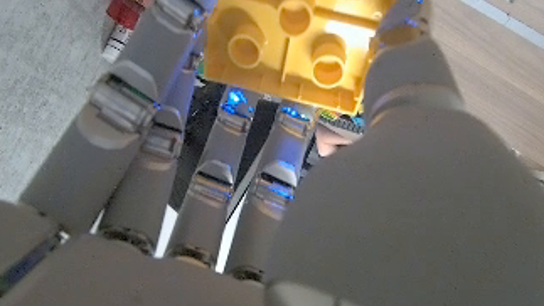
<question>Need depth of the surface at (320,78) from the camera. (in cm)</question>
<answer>Approx. 14.2 cm</answer>
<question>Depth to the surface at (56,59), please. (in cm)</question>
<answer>Approx. 85.9 cm</answer>
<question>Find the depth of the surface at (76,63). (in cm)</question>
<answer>Approx. 95.5 cm</answer>
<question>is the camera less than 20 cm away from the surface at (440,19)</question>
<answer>Nope</answer>
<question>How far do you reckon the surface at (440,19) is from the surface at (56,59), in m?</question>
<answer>Approx. 0.807 m</answer>
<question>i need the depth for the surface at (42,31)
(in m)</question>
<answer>Approx. 0.769 m</answer>
